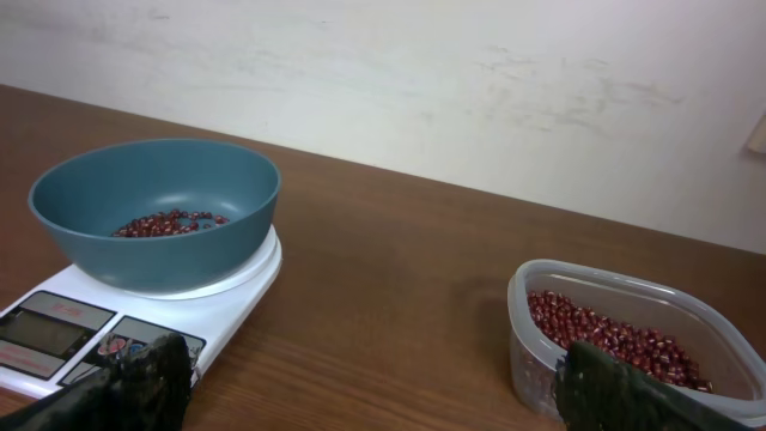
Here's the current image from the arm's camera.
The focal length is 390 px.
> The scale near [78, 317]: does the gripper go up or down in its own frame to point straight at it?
down
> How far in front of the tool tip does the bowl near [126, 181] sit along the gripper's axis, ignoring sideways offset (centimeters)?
about 25.3 cm
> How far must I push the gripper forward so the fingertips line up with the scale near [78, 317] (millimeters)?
about 146 mm
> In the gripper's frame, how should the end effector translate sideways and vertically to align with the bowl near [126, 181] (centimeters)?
22.9 cm to the left, 4.5 cm down
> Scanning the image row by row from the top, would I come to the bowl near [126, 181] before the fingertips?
yes
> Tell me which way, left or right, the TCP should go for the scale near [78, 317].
left
